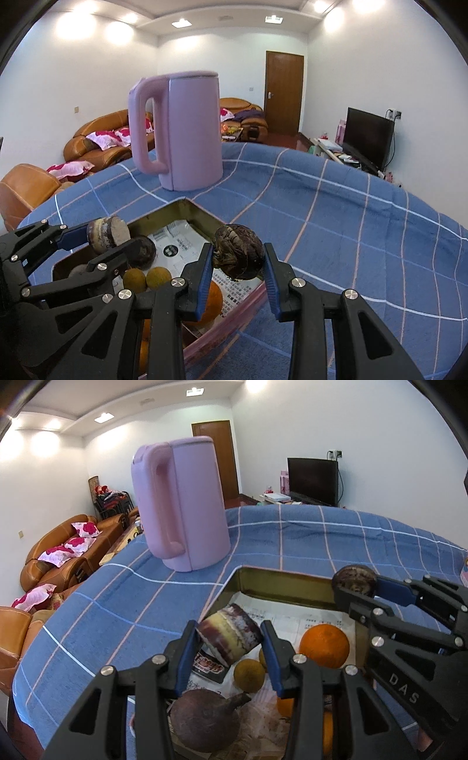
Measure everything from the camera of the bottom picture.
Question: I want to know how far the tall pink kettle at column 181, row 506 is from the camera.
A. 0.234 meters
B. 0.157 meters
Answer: A.

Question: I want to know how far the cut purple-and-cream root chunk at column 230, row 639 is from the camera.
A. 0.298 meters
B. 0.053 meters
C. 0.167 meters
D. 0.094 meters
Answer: D.

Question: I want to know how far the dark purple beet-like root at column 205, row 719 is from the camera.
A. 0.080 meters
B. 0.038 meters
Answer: A.

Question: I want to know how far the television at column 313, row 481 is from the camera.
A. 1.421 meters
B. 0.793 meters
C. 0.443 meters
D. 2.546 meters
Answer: A.

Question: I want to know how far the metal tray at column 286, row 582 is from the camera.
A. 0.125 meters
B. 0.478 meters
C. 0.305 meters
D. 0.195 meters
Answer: D.

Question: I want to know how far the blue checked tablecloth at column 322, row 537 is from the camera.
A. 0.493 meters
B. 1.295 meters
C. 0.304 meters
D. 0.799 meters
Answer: C.

